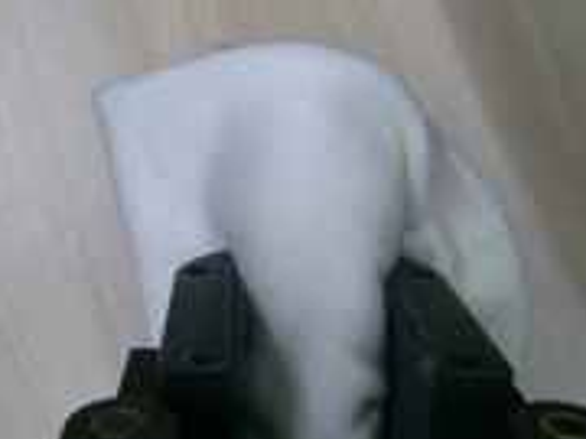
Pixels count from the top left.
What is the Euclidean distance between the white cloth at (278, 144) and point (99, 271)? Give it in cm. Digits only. 9.7
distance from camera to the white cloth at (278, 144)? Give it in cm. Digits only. 9.5
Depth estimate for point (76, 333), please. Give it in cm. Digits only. 17.5
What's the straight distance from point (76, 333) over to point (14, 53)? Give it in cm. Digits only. 7.5
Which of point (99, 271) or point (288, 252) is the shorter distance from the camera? point (288, 252)
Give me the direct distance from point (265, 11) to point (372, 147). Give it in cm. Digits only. 9.9
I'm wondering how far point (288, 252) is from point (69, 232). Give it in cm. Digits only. 10.3
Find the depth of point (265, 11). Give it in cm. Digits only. 18.2
